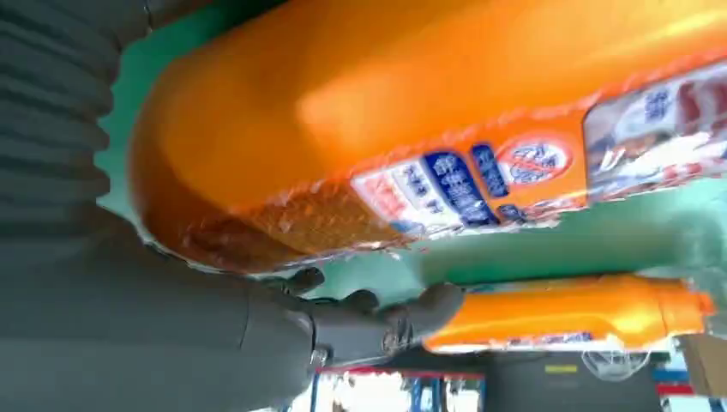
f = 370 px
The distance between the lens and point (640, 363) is 30in.
